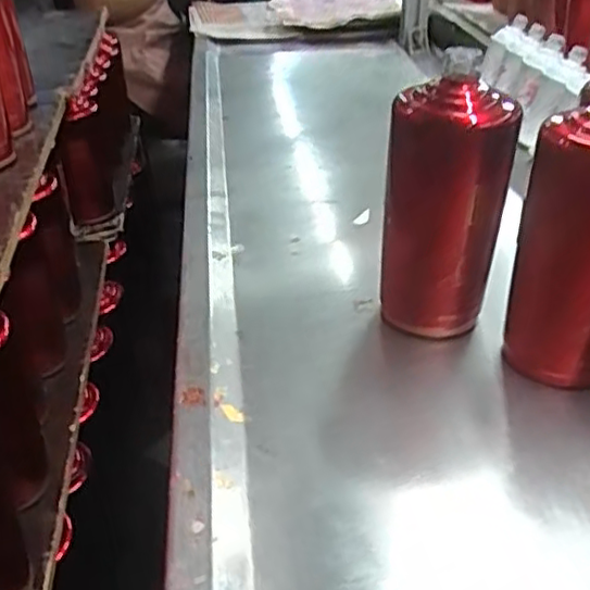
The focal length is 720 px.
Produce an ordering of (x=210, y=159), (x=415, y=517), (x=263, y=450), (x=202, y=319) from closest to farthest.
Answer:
(x=415, y=517) → (x=263, y=450) → (x=202, y=319) → (x=210, y=159)

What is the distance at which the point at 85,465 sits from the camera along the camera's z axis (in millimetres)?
708

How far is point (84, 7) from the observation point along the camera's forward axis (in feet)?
3.723

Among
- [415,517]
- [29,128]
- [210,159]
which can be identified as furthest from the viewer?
[210,159]

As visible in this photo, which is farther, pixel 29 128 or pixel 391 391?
pixel 29 128

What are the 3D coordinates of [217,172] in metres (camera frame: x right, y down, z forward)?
(-0.087, -0.138, 0.802)

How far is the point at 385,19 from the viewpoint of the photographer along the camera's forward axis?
1109 mm

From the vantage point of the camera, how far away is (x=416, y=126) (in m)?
0.466

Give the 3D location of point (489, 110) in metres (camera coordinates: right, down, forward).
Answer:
(0.122, -0.116, 0.453)

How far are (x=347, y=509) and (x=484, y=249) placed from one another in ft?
0.681

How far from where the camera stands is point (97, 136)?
1025 millimetres

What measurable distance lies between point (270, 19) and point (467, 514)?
1.056m

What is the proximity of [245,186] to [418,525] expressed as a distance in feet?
3.887

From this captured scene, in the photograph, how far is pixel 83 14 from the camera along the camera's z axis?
1.108m

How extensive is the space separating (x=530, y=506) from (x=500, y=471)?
0.027 m

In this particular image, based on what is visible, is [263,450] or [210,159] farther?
[210,159]

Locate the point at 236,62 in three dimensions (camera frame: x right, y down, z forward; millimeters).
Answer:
(-93, -367, 1130)

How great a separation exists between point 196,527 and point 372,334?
209 mm

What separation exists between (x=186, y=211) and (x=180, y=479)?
362mm

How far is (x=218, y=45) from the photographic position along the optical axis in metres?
1.059

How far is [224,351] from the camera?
51.6 centimetres

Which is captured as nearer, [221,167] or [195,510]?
[195,510]

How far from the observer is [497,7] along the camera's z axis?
1214 mm
